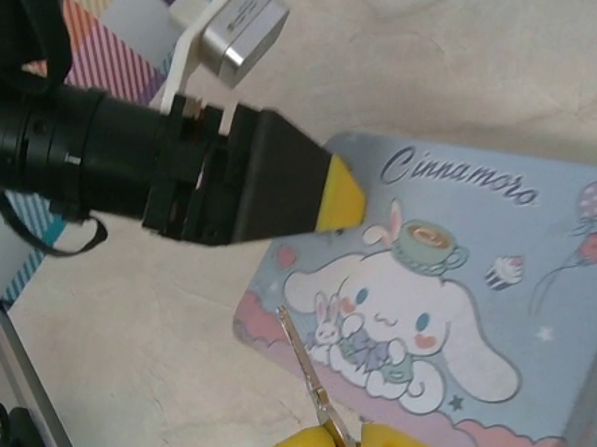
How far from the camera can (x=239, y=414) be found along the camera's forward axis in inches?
13.80

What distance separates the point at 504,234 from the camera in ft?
0.692

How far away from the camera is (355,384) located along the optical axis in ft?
0.722

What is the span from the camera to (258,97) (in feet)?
1.667

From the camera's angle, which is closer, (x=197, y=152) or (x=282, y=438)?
(x=197, y=152)

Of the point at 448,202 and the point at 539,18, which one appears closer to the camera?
the point at 448,202

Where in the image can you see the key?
(313, 385)

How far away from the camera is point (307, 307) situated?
251mm

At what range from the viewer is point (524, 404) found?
176mm

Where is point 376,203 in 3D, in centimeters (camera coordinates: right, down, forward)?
(3.9, -0.9, 25.9)

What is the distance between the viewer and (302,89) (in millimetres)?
472

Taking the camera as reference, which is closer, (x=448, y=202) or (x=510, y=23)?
(x=448, y=202)

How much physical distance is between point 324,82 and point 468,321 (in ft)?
0.992

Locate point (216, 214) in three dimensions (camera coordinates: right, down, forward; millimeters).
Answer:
(-34, -3, 224)

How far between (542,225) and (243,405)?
9.21 inches

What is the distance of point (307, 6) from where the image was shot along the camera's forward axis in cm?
52.8

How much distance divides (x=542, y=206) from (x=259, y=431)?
0.226m

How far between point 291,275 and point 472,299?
0.306ft
